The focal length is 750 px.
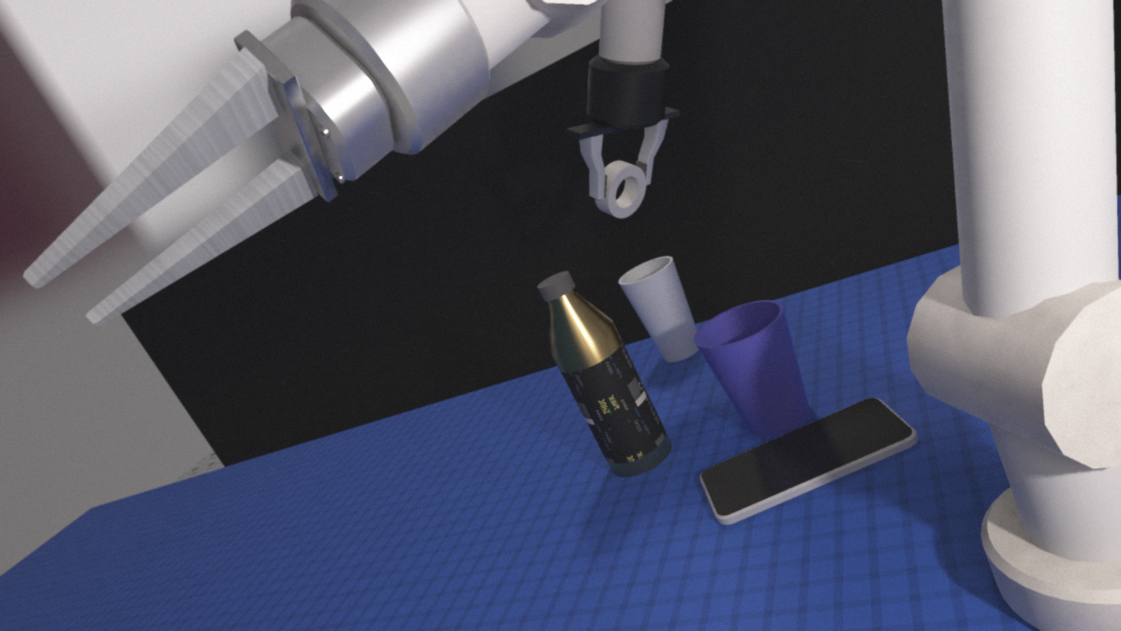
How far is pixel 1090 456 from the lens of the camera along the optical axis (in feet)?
0.992

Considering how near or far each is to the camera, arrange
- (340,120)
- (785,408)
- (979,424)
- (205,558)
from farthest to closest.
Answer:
(205,558)
(785,408)
(979,424)
(340,120)

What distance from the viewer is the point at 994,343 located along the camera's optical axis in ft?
1.038

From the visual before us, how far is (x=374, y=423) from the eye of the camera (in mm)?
1177

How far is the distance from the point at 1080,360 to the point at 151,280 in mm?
356

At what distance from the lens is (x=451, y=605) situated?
0.614 metres

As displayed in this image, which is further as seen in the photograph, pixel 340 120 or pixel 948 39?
pixel 948 39

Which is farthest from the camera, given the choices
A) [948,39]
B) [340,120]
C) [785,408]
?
[785,408]

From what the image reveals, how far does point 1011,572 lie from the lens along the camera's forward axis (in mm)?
359

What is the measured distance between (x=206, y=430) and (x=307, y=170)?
1.717 meters

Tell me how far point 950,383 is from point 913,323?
0.035m

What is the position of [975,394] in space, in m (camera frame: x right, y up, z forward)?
(0.183, -0.035, 0.330)

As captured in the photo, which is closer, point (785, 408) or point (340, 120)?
point (340, 120)

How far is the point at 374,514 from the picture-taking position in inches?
33.62

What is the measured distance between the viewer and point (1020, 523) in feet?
1.248

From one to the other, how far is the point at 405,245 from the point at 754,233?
63.4 centimetres

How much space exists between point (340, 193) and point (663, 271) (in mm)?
800

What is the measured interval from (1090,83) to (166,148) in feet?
1.082

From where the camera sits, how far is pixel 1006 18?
0.934 feet

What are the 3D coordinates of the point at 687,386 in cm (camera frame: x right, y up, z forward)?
(13.3, -7.4, 78.4)

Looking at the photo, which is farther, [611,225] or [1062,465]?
[611,225]

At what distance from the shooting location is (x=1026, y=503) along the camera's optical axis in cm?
35.3

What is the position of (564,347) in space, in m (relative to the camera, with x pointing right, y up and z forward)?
(0.004, -0.028, 0.637)
